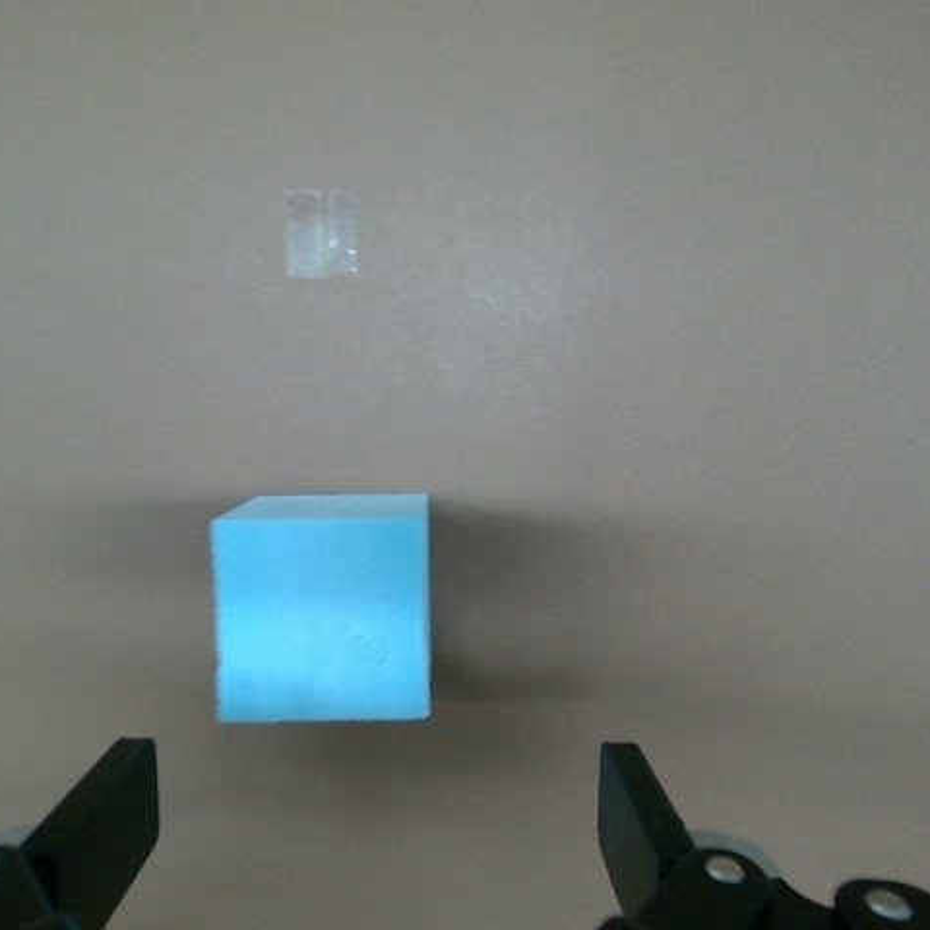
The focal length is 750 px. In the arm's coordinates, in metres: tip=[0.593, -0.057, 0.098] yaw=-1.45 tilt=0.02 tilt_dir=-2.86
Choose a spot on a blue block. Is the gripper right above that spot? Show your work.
Blue block: pixel (322, 613)
Going straight down, the gripper lands at: (392, 662)
Gap right in the image ≈ -0.020 m
Gap up in the image ≈ 0.016 m
Image right, in the arm's axes = (cos(yaw), sin(yaw)) = (cos(-1.45), sin(-1.45)) = (0.121, -0.993)
Image up, in the arm's axes = (-sin(yaw), cos(yaw)) = (0.993, 0.121)
Move = gap right × image right + gap up × image up = -0.020 × (0.121, -0.993) + 0.016 × (0.993, 0.121) = (0.013, 0.022) m
Goal = tip + move = (0.593, -0.057) + (0.013, 0.022) = (0.606, -0.035) m
Length of the move = √(0.013² + 0.022²) = 0.026 m
Lined up (within 0.02 m)? 0.026 ≥ 0.02, so no
